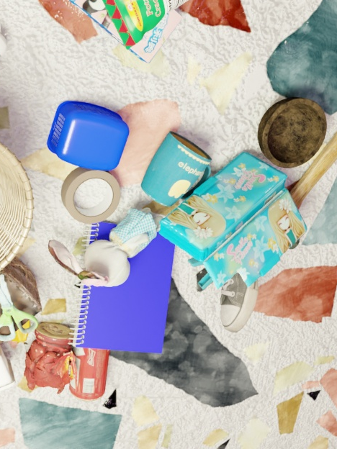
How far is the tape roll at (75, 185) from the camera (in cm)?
107.6
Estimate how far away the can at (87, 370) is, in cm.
117.2
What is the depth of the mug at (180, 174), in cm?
108.4
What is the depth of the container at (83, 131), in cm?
102.3
